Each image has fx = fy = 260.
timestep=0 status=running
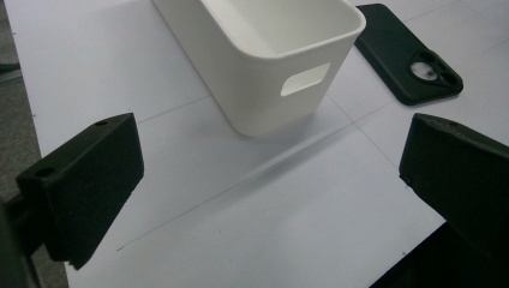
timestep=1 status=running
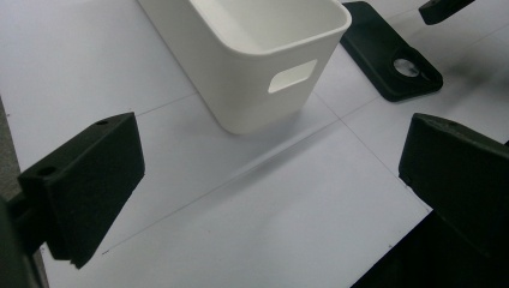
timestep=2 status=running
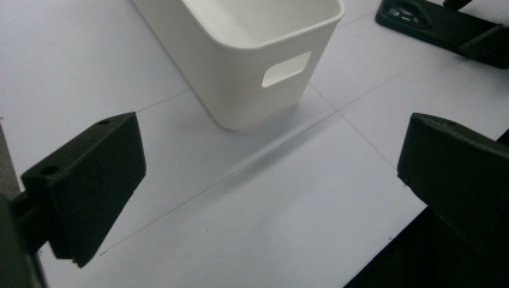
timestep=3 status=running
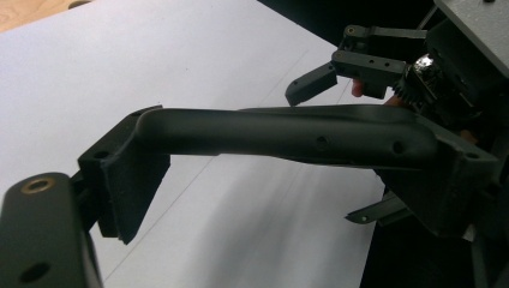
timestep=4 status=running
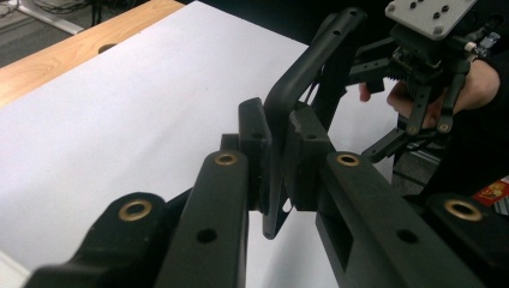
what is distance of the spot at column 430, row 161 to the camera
Approx. 144.0cm

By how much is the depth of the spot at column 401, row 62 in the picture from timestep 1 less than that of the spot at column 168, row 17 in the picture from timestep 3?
12.2cm

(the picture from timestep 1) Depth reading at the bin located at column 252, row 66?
Approx. 14.7cm

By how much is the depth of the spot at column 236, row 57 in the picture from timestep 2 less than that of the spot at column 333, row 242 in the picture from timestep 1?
4.4cm

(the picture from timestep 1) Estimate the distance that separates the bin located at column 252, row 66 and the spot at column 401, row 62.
Approx. 23.1cm

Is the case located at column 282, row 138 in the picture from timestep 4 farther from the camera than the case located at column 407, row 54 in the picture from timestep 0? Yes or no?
No

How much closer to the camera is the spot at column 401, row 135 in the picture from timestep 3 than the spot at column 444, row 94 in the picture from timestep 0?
19.6cm

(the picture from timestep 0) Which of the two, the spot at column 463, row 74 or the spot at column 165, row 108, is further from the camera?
The spot at column 463, row 74

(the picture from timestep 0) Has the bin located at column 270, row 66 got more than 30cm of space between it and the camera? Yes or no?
No

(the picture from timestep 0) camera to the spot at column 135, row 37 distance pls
Approx. 28.2cm

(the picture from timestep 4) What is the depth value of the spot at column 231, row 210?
Approx. 6.2cm

